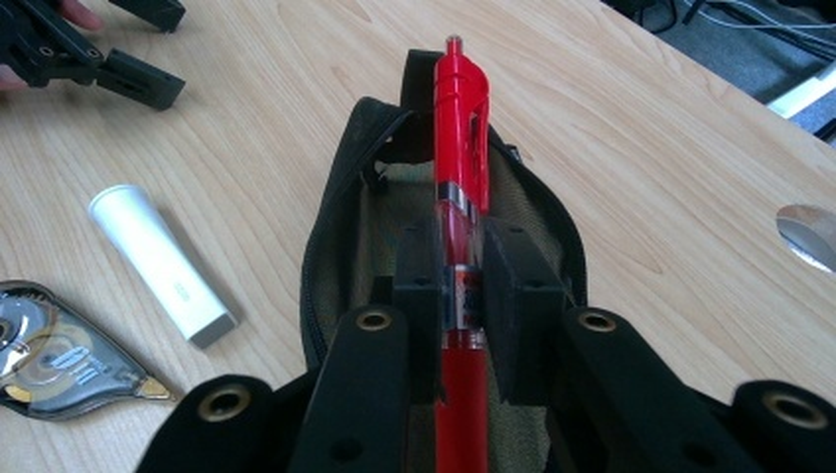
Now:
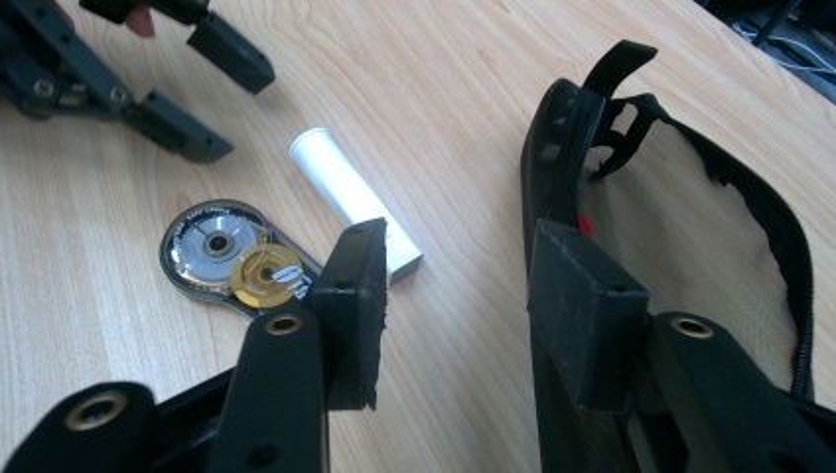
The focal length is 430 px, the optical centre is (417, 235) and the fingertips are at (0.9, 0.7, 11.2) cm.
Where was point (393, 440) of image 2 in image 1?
out of view
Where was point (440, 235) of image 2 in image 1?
[268, 281]
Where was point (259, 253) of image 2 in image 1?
[42, 337]
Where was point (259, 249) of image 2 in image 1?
[44, 332]
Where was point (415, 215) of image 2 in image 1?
[242, 263]
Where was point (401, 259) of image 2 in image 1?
[200, 322]
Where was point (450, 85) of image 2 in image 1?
[297, 111]
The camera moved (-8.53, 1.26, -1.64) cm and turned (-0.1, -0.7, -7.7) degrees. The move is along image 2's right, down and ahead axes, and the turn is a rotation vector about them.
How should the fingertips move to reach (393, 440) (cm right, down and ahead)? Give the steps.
Match in image 1: out of view, so can't triangulate
Depth ≈ 17.4 cm
Right of the camera = (x − centre x) × depth ÷ focal length = (393 − 417) × 17.4 ÷ 430 = -1.0 cm
Down from the camera = (y − centre y) × depth ÷ focal length = (440 − 235) × 17.4 ÷ 430 = 8.3 cm
Offset = (right, down, depth) − fingertips = (-1.0, 8.3, 17.4) − (0.9, 0.7, 11.2) = (-1.9, 7.6, 6.2) cm
Between the fingers? no
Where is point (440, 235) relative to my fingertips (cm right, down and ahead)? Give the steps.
Match in image 1: (268, 281)
Lens distortion: small
Corrected for the turn = (268, 281) rotated by (0.1, 0.7, 7.7) degrees = (269, 260)
Parallax in x = 269 − 440 = -171 px
Pixels from centre = 269 − 417 = -148 px
Depth = (focal length × move right − pixels from centre × move ahead) ÷ parallax = (430 × (-8.53) − (-148) × (-1.64)) ÷ (-171) = (-3667.9 − 242.72) ÷ (-171) = -3910.62 ÷ (-171) = 22.9 cm
Right of the camera = (x − centre x) × depth ÷ focal length = (440 − 417) × 22.9 ÷ 430 = 1.2 cm
Down from the camera = (y − centre y) × depth ÷ focal length = (235 − 235) × 22.9 ÷ 430 = 0.0 cm
Offset = (right, down, depth) − fingertips = (1.2, 0.0, 22.9) − (0.9, 0.7, 11.2) = (0.3, -0.7, 11.7) cm
Between the fingers? no
